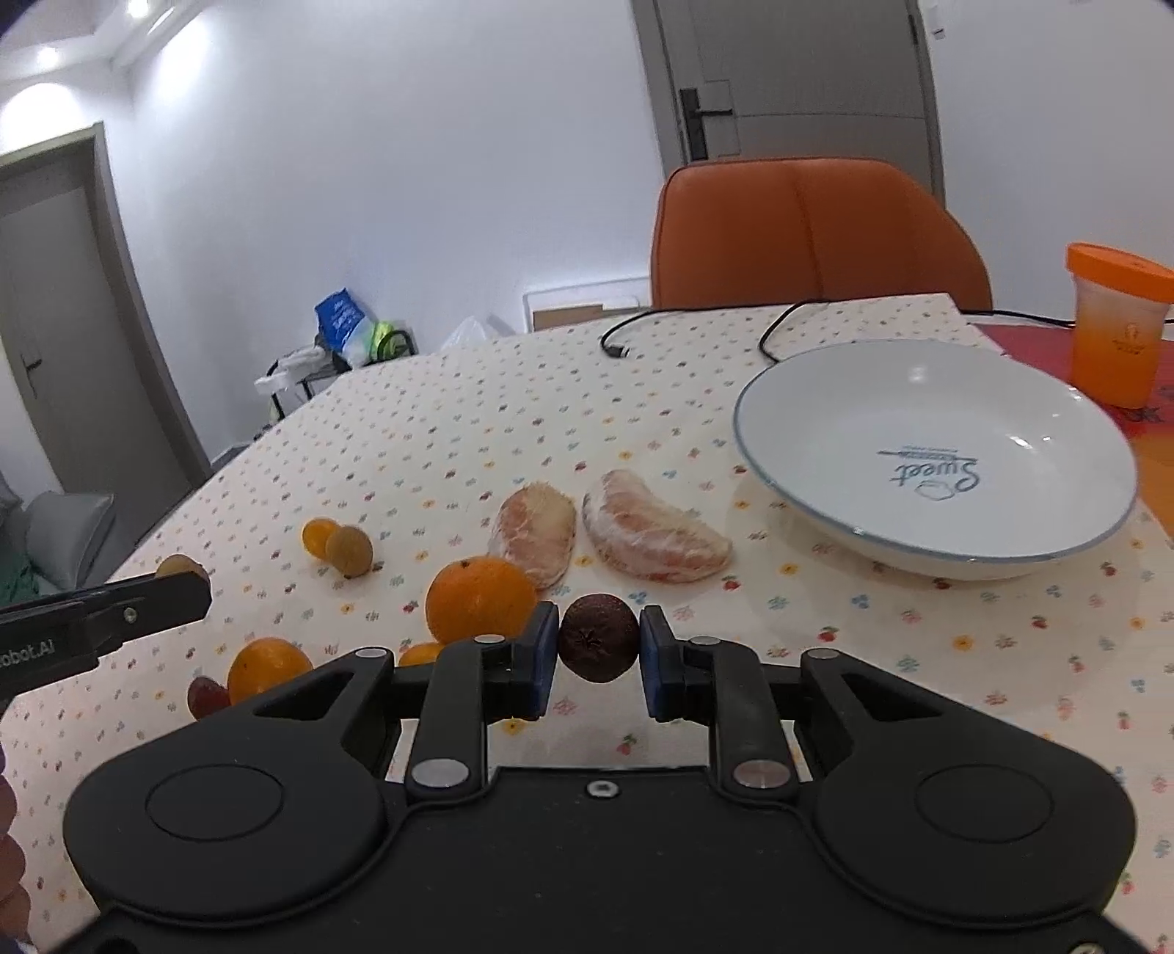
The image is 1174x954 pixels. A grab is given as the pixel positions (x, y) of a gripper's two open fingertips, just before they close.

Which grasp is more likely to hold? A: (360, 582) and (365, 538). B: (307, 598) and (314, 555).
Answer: A

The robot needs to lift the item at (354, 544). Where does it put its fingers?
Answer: [[313, 593], [394, 530]]

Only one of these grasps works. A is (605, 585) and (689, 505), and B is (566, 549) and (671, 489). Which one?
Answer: A

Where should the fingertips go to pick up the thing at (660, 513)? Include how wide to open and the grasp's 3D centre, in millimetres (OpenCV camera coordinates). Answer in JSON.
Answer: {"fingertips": [[577, 566], [691, 505]], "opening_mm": 64, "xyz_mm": [15, 23, 250]}

